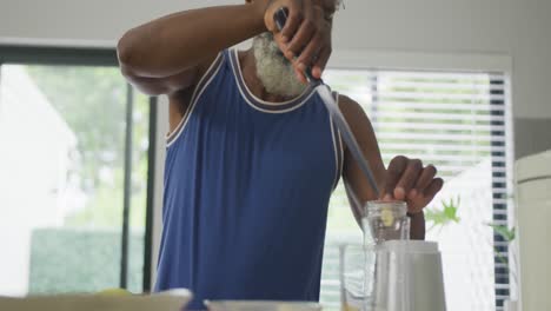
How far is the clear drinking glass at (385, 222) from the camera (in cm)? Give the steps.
Edge pixels: (362, 222), (410, 222)
Real span ≈ 5.6 cm
Span in pixels = 410 - 362 = 48 px
Focal length ≈ 620 px
Distance = focal length * real span / span in pixels = 620 * 5.6 / 48 = 72.3 cm
